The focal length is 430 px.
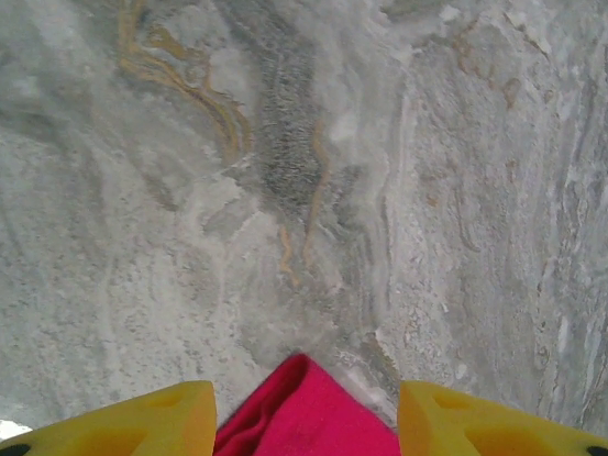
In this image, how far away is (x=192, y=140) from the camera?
153mm

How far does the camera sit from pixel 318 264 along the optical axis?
7.59 inches

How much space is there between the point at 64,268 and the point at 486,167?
207 mm

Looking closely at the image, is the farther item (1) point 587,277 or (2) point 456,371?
(1) point 587,277

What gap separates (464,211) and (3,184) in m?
0.206

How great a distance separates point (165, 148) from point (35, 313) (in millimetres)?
69

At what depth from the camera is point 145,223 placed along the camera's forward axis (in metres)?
0.151

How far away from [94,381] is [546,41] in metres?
0.274

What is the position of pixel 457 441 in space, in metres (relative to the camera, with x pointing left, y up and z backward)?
(-0.023, -0.032, -0.064)

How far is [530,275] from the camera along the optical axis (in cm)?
28.2

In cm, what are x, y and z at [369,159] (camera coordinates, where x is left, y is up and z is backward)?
(-2.9, 3.0, -19.4)

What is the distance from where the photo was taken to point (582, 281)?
32.0 centimetres

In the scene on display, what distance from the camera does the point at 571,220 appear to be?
0.960ft

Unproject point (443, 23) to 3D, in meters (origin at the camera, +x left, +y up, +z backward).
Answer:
(-0.063, 0.093, -0.198)

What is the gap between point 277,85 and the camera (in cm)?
16.4

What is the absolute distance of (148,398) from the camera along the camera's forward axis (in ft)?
0.259

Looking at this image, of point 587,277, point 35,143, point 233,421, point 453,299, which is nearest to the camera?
point 35,143

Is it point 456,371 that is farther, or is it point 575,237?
point 575,237

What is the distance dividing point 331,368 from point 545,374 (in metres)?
0.212

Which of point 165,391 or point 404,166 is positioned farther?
point 404,166

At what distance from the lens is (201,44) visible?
0.483 ft

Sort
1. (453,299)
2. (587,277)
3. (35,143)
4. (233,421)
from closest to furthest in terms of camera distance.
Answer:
(35,143), (233,421), (453,299), (587,277)

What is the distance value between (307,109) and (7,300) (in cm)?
12.5
